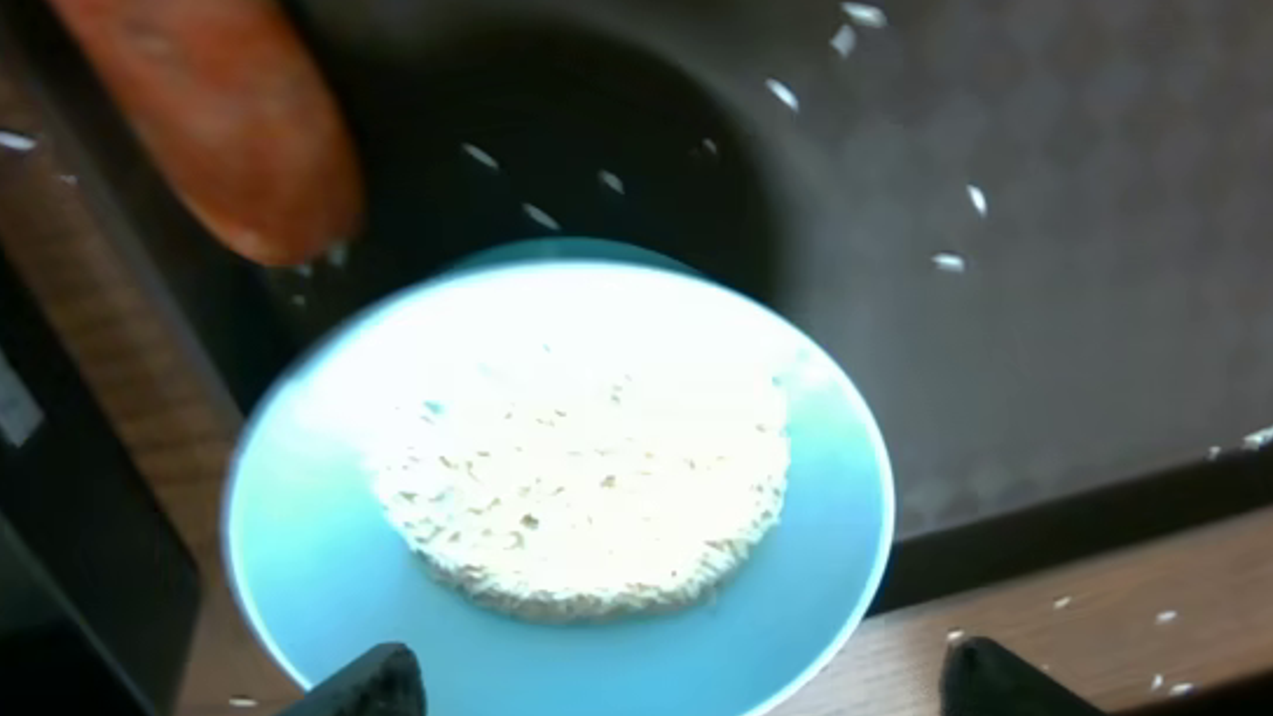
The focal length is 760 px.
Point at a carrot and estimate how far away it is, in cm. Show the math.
Location: (197, 57)
Opposite edges: (146, 145), (301, 44)
Size in pixels = sqrt((301 - 146)^2 + (145 - 44)^2) = 185 px
Actual size: about 2.8 cm
Depth = focal length * actual size / size in pixels = 760 * 2.8 / 185 = 11.5 cm
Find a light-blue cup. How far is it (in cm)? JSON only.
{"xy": [602, 693], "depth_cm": 18.0}
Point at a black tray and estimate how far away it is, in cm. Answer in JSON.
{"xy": [1159, 120], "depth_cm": 16.4}
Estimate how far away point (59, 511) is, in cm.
14.1
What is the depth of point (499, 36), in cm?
13.7
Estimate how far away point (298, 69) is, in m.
0.121
